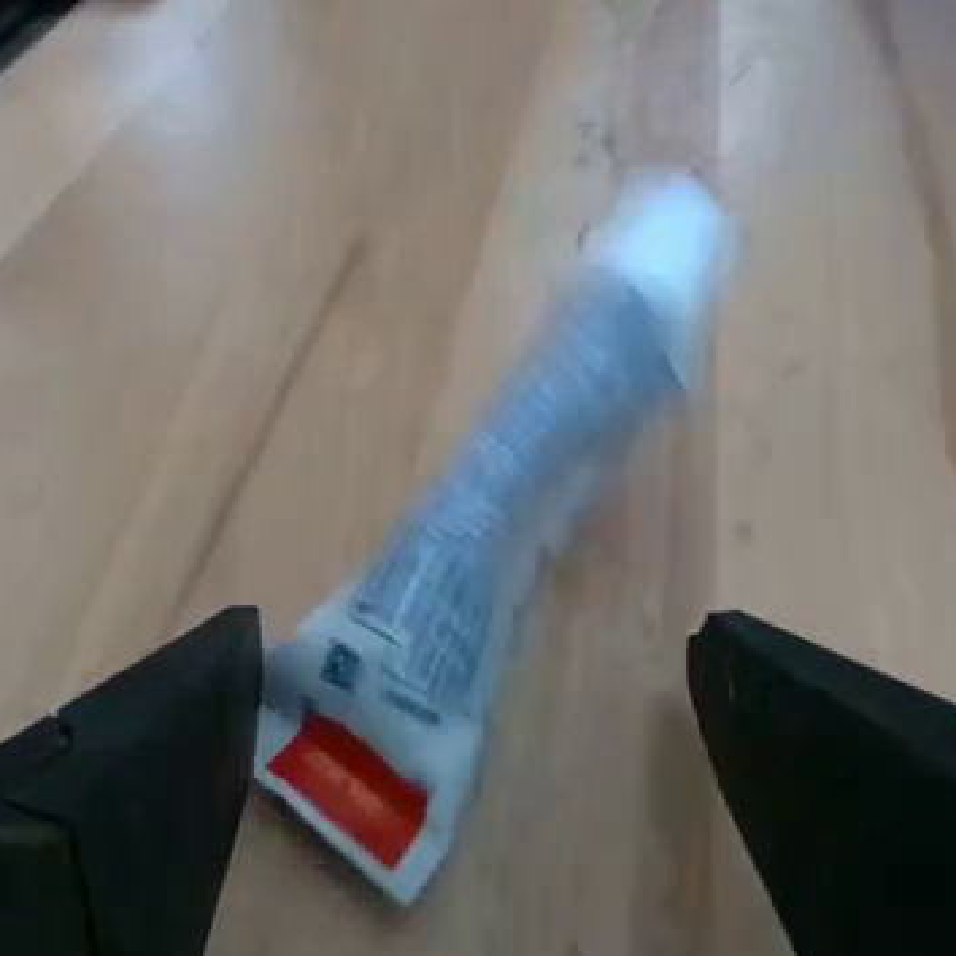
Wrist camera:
1. Is 4 centimeters more than the distance from the fingertips to the white travel tube near x=506, y=527?
yes
